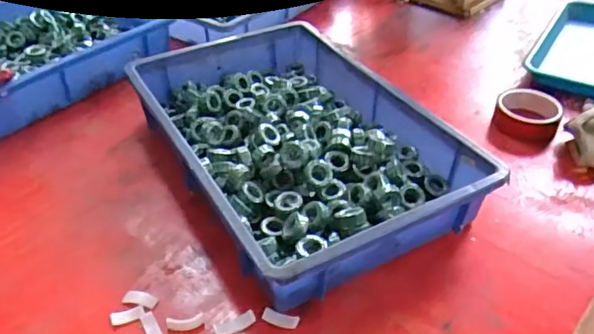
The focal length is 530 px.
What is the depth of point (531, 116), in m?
0.717
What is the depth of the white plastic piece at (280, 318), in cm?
49.7
